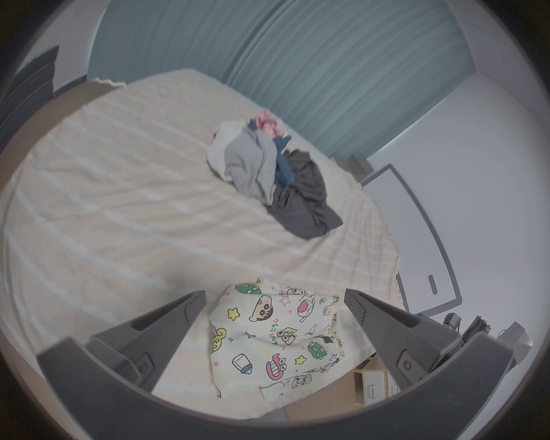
The picture puts the spot at [382, 131] at a depth of 132.3 centimetres.
Depth comparison of the spot at [293, 182] and the spot at [225, 269]: the farther is the spot at [293, 182].
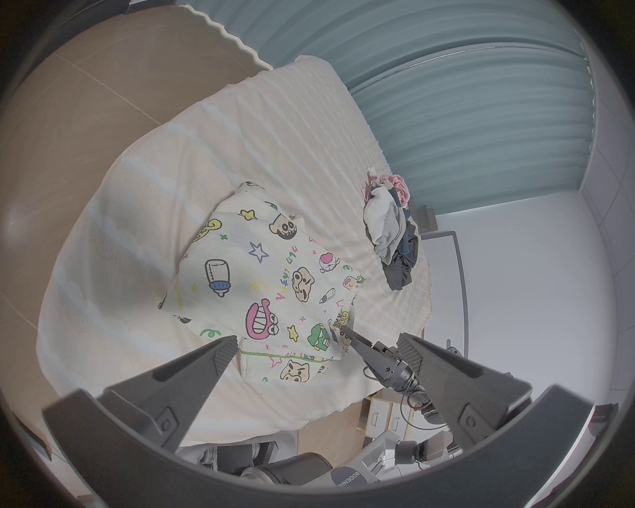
The picture puts the spot at [402, 140] at a depth of 123.3 centimetres.
Depth comparison of the spot at [401, 129] and the spot at [320, 356]: the farther is the spot at [401, 129].
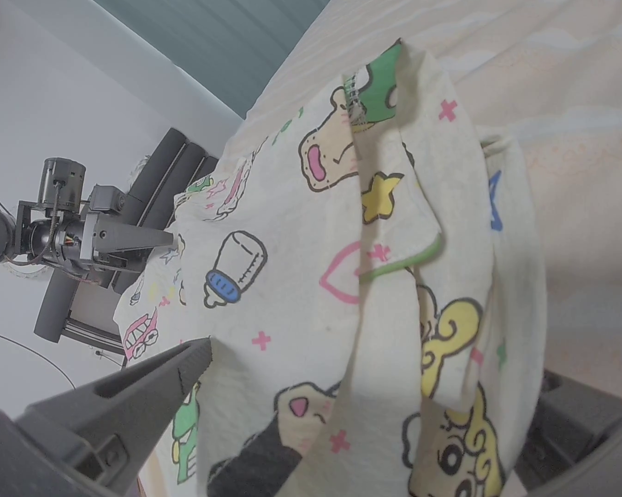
The picture puts the spot at [222, 116] at a depth of 175.4 centimetres.
Depth comparison of the spot at [454, 33] and the spot at [151, 393]: the farther is the spot at [454, 33].
